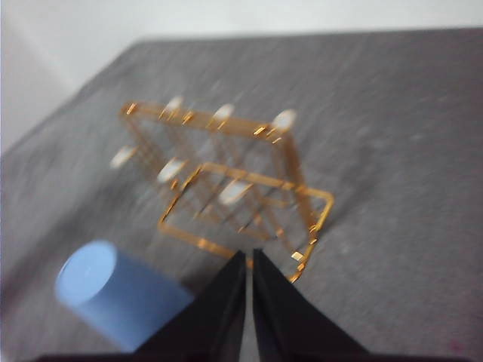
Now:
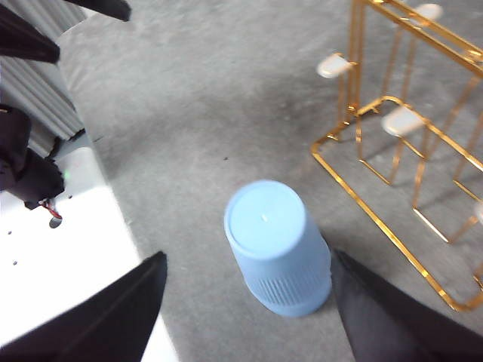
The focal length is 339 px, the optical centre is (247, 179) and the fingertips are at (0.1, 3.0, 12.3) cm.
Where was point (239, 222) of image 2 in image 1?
[69, 282]
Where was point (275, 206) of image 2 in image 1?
[92, 260]
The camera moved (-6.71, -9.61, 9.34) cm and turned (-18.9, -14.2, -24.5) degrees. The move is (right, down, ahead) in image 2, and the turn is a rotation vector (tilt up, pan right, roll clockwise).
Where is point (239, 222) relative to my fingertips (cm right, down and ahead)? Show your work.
Same point in image 1: (69, 282)
Lens distortion: small
With the camera's turn undone = (69, 282) rotated by (18.9, 14.2, 24.5) degrees = (164, 109)
Disparity in y = 109 - 222 = -113 px
Pixels from centre = 109 - 179 = -70 px
Depth = (focal length * move down - pixels from centre * move ahead) / disparity = (339 * (-9.61) - (-70) * 9.34) / (-113) = (-3257.79 - (-653.8)) / (-113) = -2603.99 / (-113) = 23.0 cm
Right of the camera = (x - centre x) * depth / focal length = (239 - 247) * 23.0 / 339 = -0.5 cm
Down from the camera = (y - centre y) * depth / focal length = (222 - 179) * 23.0 / 339 = 2.9 cm
From the fingertips = (right, down, depth) - fingertips = (-0.5, 2.9, 23.0) - (0.1, 3.0, 12.3) = (-0.6, -0.1, 10.7) cm
Between the fingers? no
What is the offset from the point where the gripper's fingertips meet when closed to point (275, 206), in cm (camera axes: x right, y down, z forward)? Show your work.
Same point in image 1: (92, 260)
Lens distortion: small
With the camera's turn undone = (92, 260) rotated by (18.9, 14.2, 24.5) degrees = (188, 98)
Disparity in y = 98 - 206 = -108 px
Pixels from centre = 98 - 179 = -81 px
Depth = (focal length * move down - pixels from centre * move ahead) / disparity = (339 * (-9.61) - (-81) * 9.34) / (-108) = (-3257.79 - (-756.54)) / (-108) = -2501.25 / (-108) = 23.2 cm
Right of the camera = (x - centre x) * depth / focal length = (275 - 247) * 23.2 / 339 = 1.9 cm
Down from the camera = (y - centre y) * depth / focal length = (206 - 179) * 23.2 / 339 = 1.8 cm
From the fingertips = (right, down, depth) - fingertips = (1.9, 1.8, 23.2) - (0.1, 3.0, 12.3) = (1.8, -1.2, 10.9) cm
Between the fingers? no
